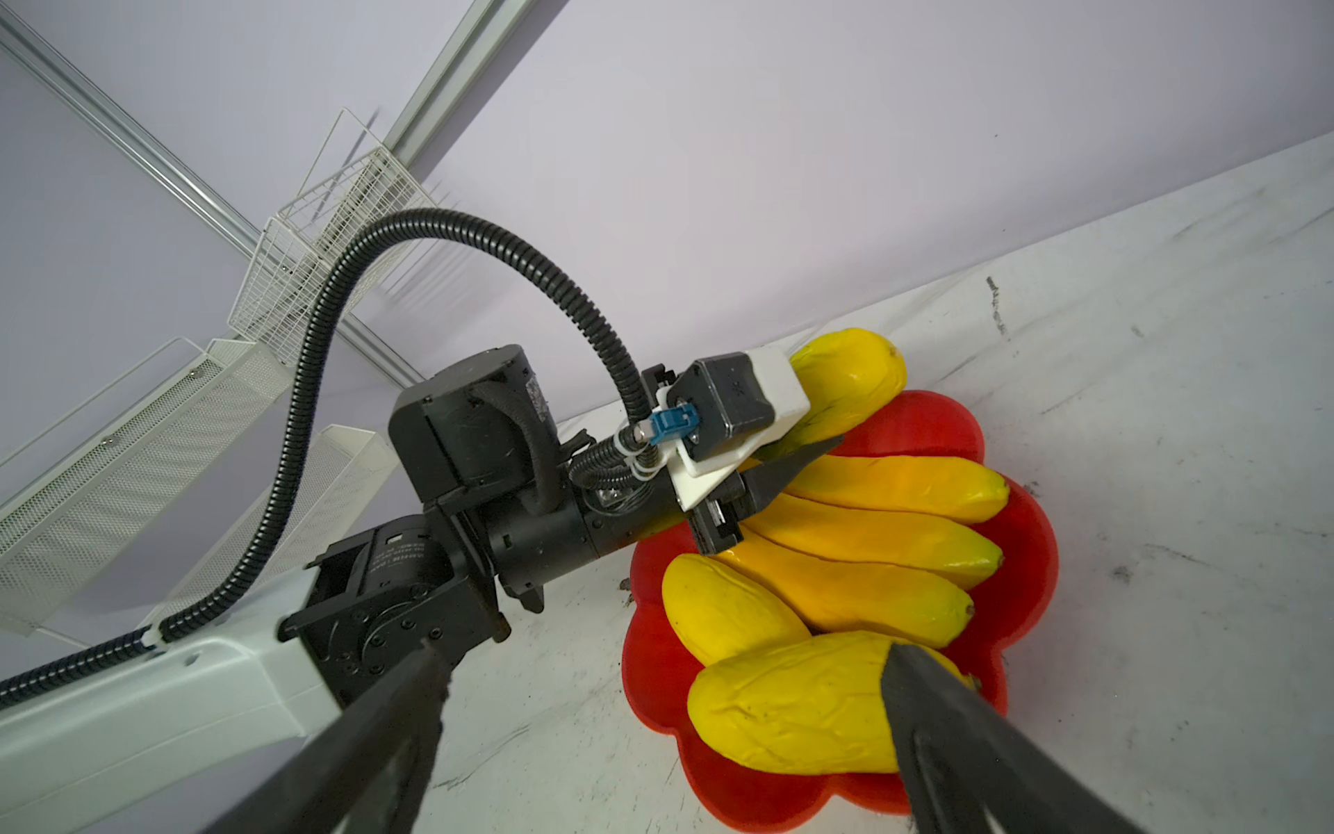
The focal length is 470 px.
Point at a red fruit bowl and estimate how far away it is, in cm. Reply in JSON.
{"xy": [924, 424], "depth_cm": 28.7}
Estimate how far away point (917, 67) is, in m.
0.35
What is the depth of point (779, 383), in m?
0.19
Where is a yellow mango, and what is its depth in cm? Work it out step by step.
Location: (725, 615)
Edges: (691, 652), (756, 582)
Size in pixels = √((756 - 691)² + (652 - 582)²) = 96 px
Real size ≈ 5.5 cm
Distance from the camera = focal length × real size / size in pixels = 470 × 5.5 / 96 = 26.9 cm
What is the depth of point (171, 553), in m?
0.59
